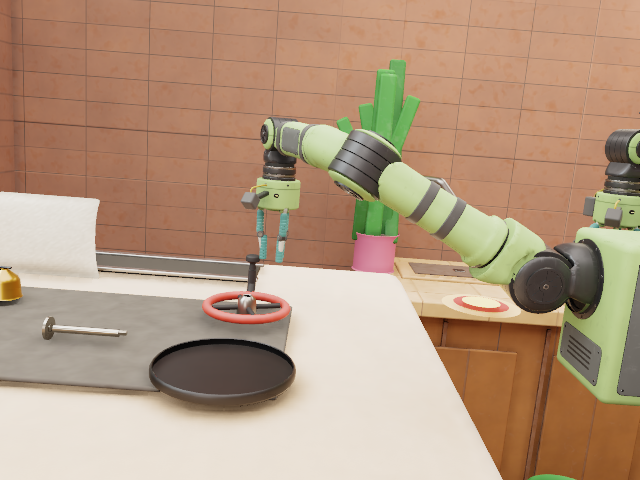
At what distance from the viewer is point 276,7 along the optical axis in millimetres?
2689

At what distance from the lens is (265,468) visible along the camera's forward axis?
61.8 centimetres

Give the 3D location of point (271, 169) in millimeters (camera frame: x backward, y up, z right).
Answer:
(-1063, 131, -90)

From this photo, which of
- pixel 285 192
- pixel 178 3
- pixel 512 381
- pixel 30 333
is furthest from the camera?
pixel 178 3

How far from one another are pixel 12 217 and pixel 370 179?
33.87 inches

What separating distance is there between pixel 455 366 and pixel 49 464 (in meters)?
1.84

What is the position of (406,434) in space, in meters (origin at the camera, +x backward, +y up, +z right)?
(-0.711, -0.241, 0.107)

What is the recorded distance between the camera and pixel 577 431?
227.4 cm

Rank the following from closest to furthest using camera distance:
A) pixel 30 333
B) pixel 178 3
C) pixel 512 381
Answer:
pixel 30 333 → pixel 512 381 → pixel 178 3

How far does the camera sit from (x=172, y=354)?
2.796 feet

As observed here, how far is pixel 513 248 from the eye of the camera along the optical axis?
81.1cm

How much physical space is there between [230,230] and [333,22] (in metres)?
1.12

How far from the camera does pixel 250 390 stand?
755mm

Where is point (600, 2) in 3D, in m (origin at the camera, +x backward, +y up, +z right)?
(-2.676, 1.108, 1.309)

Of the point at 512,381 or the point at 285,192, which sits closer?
the point at 285,192

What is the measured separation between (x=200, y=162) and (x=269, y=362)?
2.12 metres

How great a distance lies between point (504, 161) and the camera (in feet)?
9.23

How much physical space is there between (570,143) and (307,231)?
1.36m

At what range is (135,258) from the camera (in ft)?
4.74

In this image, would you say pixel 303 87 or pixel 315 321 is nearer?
pixel 315 321

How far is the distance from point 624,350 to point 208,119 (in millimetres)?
2343

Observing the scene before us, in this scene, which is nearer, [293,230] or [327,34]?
[327,34]

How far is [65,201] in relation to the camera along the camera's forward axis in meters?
1.25
